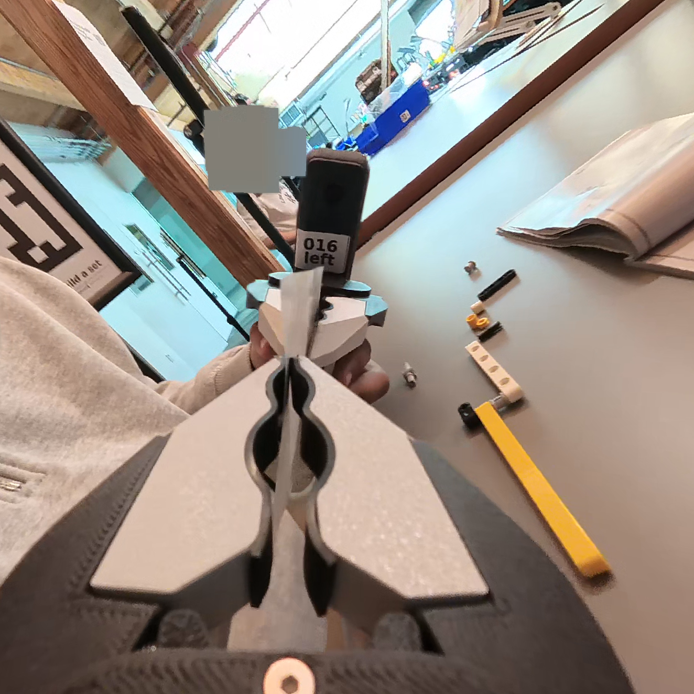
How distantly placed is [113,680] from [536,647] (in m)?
0.055

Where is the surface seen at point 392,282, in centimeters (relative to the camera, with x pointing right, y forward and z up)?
(4.8, 51.6, 6.9)

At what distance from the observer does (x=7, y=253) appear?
570 millimetres

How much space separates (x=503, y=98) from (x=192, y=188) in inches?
54.83

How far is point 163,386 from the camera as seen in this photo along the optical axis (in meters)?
0.412

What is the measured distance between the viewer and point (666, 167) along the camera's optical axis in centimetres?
26.4

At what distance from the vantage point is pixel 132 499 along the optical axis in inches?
2.82

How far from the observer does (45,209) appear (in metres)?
0.623

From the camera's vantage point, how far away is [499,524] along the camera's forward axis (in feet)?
0.250

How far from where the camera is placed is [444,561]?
68mm

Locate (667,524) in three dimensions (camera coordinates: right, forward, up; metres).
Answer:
(0.100, 0.143, -0.058)

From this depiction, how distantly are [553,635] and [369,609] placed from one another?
0.085ft

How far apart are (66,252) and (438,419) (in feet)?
2.136

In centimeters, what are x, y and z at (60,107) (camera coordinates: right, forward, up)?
(-329.9, 476.9, 268.4)

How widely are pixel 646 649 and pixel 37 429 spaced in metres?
0.284

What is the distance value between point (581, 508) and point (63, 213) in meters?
0.768

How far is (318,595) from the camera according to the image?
0.247ft

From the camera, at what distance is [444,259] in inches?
18.43
